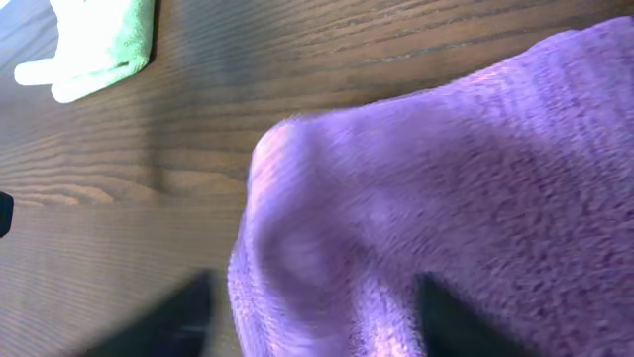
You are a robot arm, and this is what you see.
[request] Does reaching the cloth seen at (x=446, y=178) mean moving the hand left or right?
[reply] Right.
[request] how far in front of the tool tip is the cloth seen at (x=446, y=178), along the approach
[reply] 0.054 meters.
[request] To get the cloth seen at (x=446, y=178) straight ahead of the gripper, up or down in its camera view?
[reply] Up.
